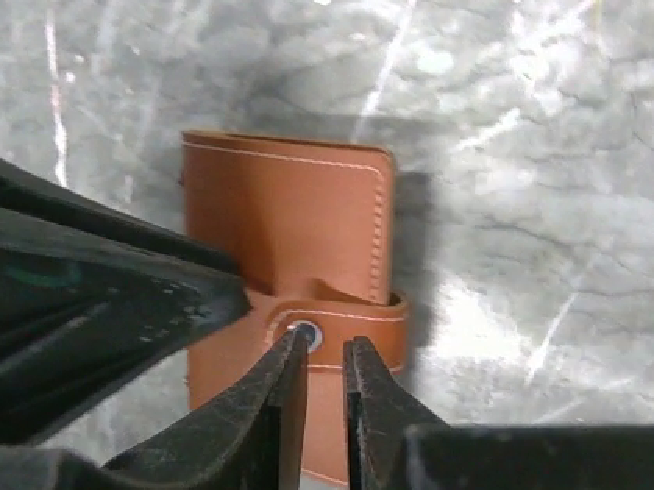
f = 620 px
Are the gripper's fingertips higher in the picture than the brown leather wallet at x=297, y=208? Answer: No.
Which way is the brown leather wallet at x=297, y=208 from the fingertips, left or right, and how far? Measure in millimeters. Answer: My estimate is 12 millimeters to the left.
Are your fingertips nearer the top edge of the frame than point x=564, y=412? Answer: Yes.
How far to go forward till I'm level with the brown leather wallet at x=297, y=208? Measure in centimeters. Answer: 4.4 centimeters in the pointing direction.
